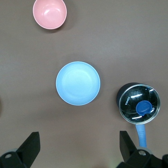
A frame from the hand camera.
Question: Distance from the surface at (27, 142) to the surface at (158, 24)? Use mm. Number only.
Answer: 672

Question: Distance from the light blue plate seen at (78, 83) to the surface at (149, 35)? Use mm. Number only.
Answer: 388

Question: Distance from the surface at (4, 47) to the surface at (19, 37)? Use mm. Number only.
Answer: 84

